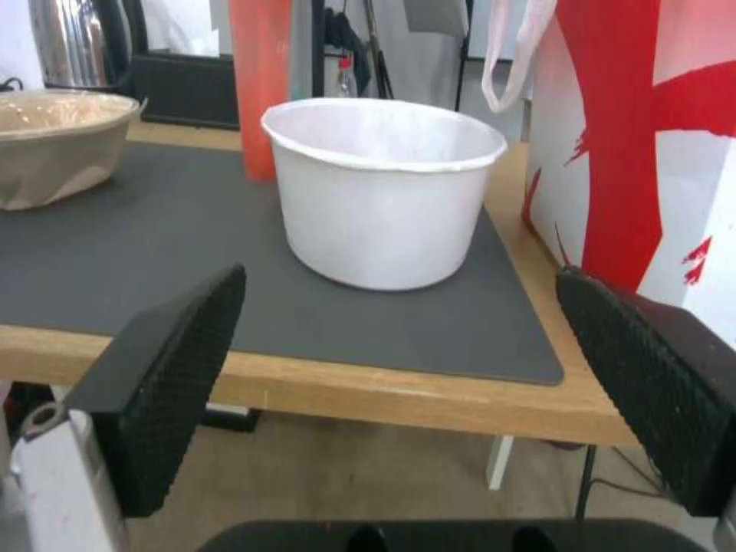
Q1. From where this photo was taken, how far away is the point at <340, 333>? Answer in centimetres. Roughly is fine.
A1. 28 centimetres, roughly.

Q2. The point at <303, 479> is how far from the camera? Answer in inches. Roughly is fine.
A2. It's 47 inches away.

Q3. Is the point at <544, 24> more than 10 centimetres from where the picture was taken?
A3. yep

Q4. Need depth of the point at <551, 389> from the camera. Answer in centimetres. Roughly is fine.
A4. About 25 centimetres.

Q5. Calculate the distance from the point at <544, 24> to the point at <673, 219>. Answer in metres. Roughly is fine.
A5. Close to 0.13 metres.

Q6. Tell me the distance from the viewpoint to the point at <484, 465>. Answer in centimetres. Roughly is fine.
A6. Close to 129 centimetres.

